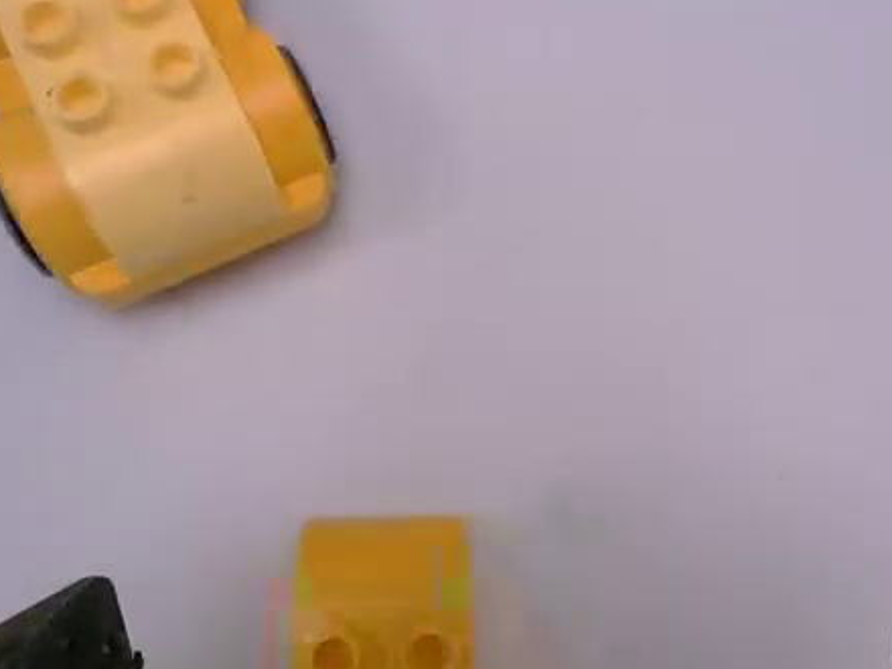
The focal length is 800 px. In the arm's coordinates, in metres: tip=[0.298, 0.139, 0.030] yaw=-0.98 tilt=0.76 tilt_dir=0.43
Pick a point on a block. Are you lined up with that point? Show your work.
Block: at (380, 655)
Going straight down, the gripper lands at: (478, 603)
Gap right in the image: about -0.016 m
Gap up in the image: about -0.008 m
Image right, in the arm's axes = (cos(yaw), sin(yaw)) = (cos(-0.98), sin(-0.98)) = (0.557, -0.830)
Image up, in the arm's axes = (-sin(yaw), cos(yaw)) = (0.830, 0.557)
Move = gap right * image right + gap up * image up = -0.016 * (0.557, -0.830) + (-0.008) * (0.830, 0.557) = (-0.016, 0.009) m
Target = tip + move = (0.298, 0.139) + (-0.016, 0.009) = (0.282, 0.148) m
Distance to move = sqrt((-0.016)^2 + 0.009^2) = 0.018 m
Lined up (within 0.02 m)? 0.018 < 0.02, so yes
